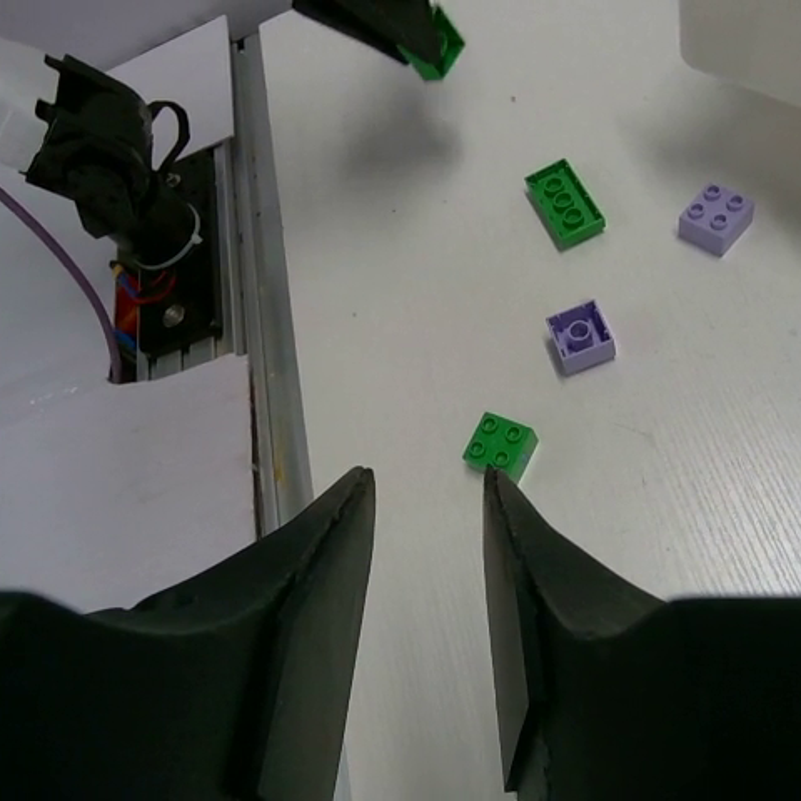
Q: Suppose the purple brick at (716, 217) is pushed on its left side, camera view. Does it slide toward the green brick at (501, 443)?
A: no
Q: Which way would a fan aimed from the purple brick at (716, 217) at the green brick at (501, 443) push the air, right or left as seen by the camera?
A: left
